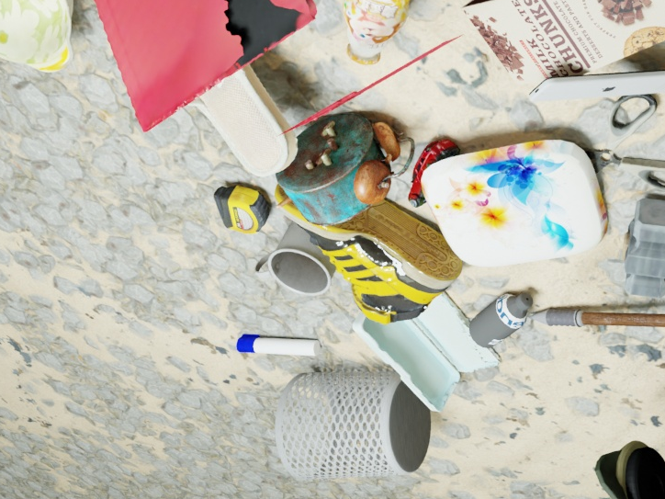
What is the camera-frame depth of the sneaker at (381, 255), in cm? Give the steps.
Edges: (278, 186), (386, 323)
Actual span parallel to the image plane ≈ 21.2 cm
Span in pixels = sqrt((386 - 278)^2 + (323 - 186)^2) = 174 px
Focal length ≈ 840 px
Depth = focal length * actual span / span in pixels = 840 * 21.2 / 174 = 102.3 cm
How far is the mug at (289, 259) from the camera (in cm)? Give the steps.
Edges: (276, 247), (328, 289)
Actual span parallel to the image plane ≈ 8.6 cm
Span in pixels = sqrt((328 - 276)^2 + (289 - 247)^2) = 67 px
Depth = focal length * actual span / span in pixels = 840 * 8.6 / 67 = 107.8 cm
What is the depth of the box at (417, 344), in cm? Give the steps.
Edges: (360, 315), (438, 411)
Actual span parallel to the image plane ≈ 16.7 cm
Span in pixels = sqrt((438 - 360)^2 + (411 - 315)^2) = 124 px
Depth = focal length * actual span / span in pixels = 840 * 16.7 / 124 = 113.1 cm
